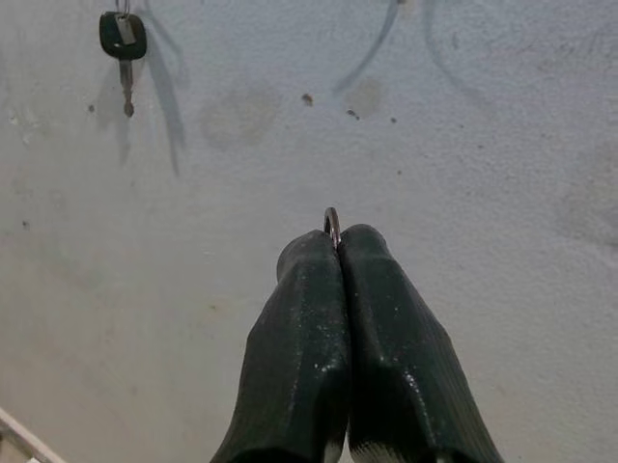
Say the depth of the spot at pixel (133, 359). A rough figure will do.
Answer:
50 centimetres.
Say the depth of the spot at pixel (29, 281). A rough figure will do.
Answer:
57 centimetres.
Say the depth of the spot at pixel (316, 106). A rough figure will do.
Answer:
28 centimetres.
